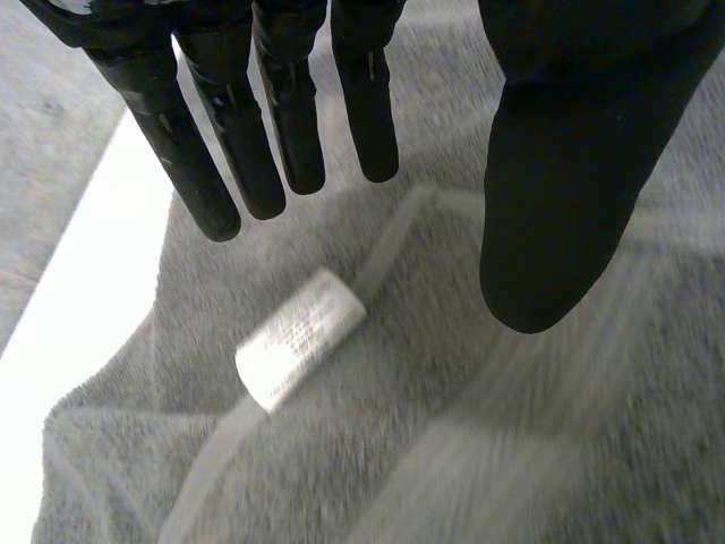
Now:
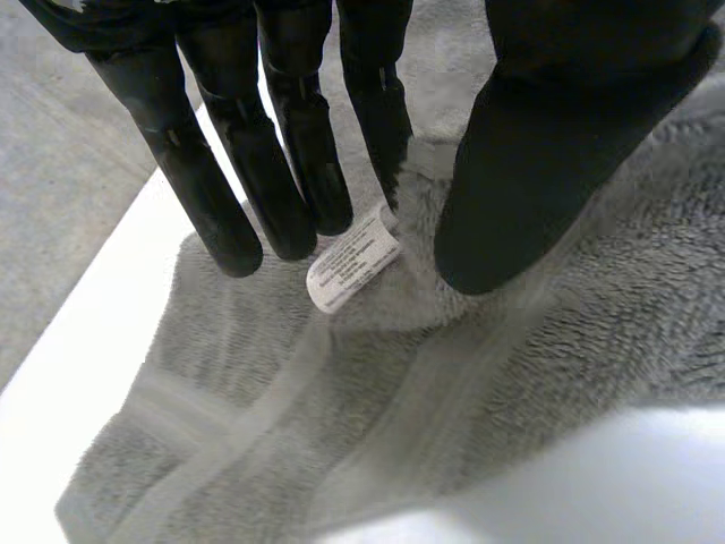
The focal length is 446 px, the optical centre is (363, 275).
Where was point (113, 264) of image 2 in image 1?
[1, 407]
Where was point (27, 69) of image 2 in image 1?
out of view
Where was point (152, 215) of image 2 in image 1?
[42, 337]
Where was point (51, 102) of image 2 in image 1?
out of view
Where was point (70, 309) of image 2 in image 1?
out of view
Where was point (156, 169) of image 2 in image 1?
[43, 275]
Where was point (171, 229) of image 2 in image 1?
[65, 355]
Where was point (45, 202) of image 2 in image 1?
out of view
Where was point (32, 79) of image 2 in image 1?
out of view
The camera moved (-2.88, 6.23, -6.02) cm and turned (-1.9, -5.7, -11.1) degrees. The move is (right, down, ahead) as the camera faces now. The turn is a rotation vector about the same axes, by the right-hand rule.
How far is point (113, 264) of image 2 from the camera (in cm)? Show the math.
In image 1: (1, 407)
Lens distortion: small
With the camera's turn undone = (1, 407) rotated by (1.9, 5.7, 11.1) degrees = (56, 320)
Shift in x = 56 - 113 = -57 px
Pixels from centre = 56 - 363 = -307 px
Depth = (focal length * move right - pixels from centre * move ahead) / shift = (446 * (-2.88) - (-307) * (-6.02)) / (-57) = (-1284.48 - 1848.14) / (-57) = -3132.62 / (-57) = 55.0 cm
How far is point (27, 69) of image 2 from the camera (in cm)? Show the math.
In image 1: out of view, so can't triangulate
Depth by eye ~ 51.5 cm
